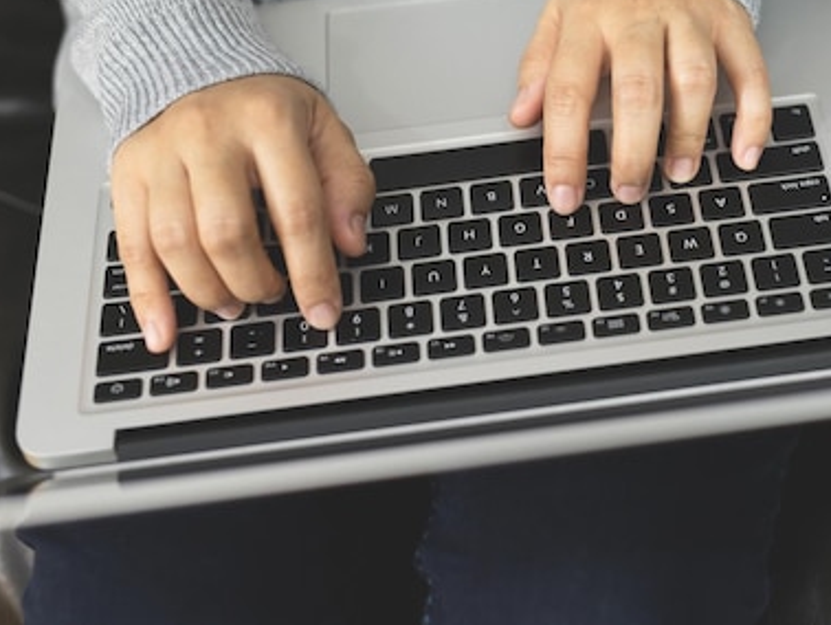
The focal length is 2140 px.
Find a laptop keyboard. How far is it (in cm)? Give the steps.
Location: (519, 269)
Edge pixels: (97, 348), (829, 210)
Apparent size = sqrt((829 - 97)^2 + (348 - 210)^2) = 745 px
Real size ≈ 27.4 cm
Distance from the camera = focal length * real size / apparent size = 2140 * 27.4 / 745 = 78.7 cm
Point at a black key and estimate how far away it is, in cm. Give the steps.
Location: (471, 163)
Edge pixels: (374, 174), (607, 146)
Apparent size = sqrt((607 - 374)^2 + (174 - 146)^2) = 235 px
Real size ≈ 8.9 cm
Distance from the camera = focal length * real size / apparent size = 2140 * 8.9 / 235 = 81.0 cm
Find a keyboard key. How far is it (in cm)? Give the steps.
Location: (790, 194)
Edge pixels: (750, 199), (829, 192)
Apparent size = sqrt((829 - 750)^2 + (199 - 192)^2) = 79 px
Real size ≈ 3.0 cm
Distance from the camera = focal length * real size / apparent size = 2140 * 3.0 / 79 = 81.3 cm
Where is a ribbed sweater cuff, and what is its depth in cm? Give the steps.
Location: (172, 53)
Edge pixels: (80, 69), (264, 34)
Apparent size = sqrt((264 - 80)^2 + (69 - 34)^2) = 187 px
Real size ≈ 7.1 cm
Distance from the camera = focal length * real size / apparent size = 2140 * 7.1 / 187 = 81.3 cm
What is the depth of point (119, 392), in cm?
77.1
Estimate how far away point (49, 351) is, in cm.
78.1
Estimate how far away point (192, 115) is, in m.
0.787
